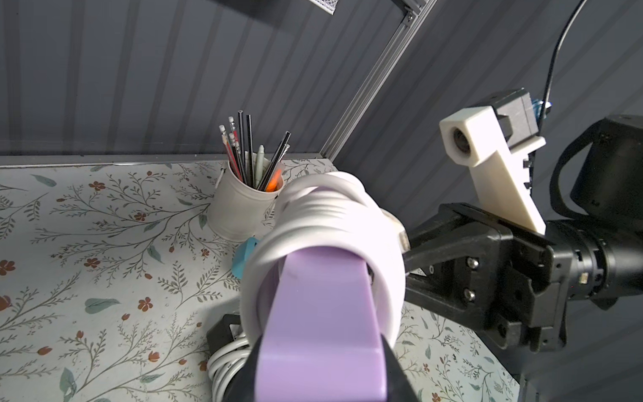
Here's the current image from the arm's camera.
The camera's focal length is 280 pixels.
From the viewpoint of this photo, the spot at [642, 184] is 0.18 m away.
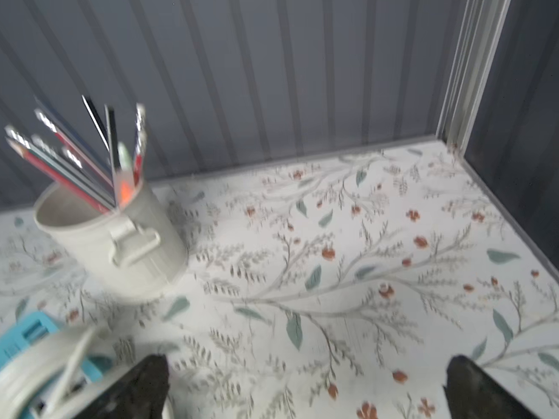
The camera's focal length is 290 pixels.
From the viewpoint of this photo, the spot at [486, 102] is 0.37 m away.
